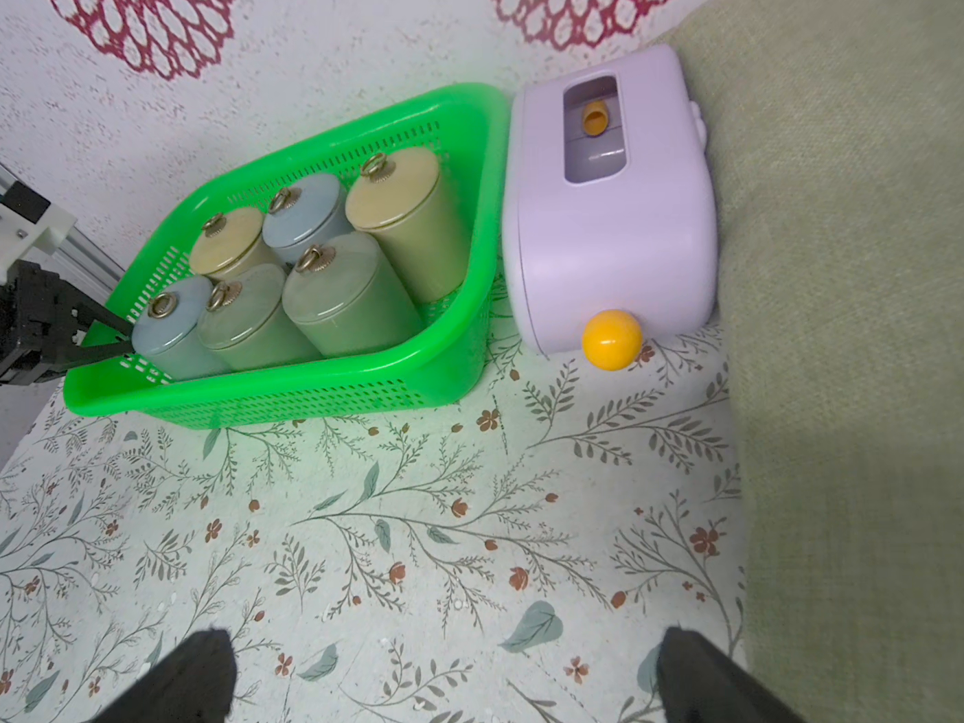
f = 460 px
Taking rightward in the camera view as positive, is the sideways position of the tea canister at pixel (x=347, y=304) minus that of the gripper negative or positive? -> negative
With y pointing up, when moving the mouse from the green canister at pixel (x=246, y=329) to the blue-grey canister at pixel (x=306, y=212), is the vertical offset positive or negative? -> positive
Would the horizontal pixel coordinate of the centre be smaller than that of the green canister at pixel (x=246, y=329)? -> no
